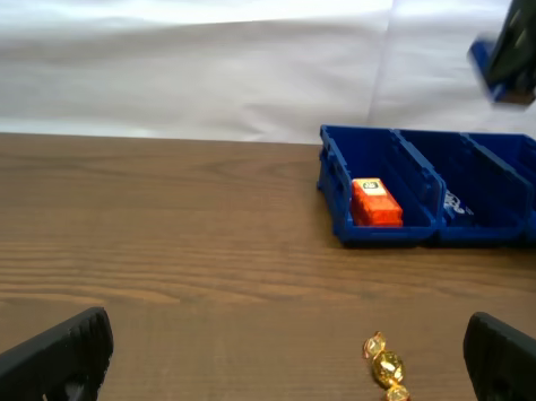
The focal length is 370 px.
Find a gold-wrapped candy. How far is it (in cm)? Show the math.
Location: (386, 365)
Opposite edges: (373, 377), (401, 361)
Span in the image = √((401 - 373)² + (377 - 361)²) = 32 px
Real span ≈ 2.4 cm
Depth = focal length · real span / span in the image = 370 · 2.4 / 32 = 27.8 cm
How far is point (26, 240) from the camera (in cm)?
37.0
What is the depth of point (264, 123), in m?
0.60
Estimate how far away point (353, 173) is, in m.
0.51
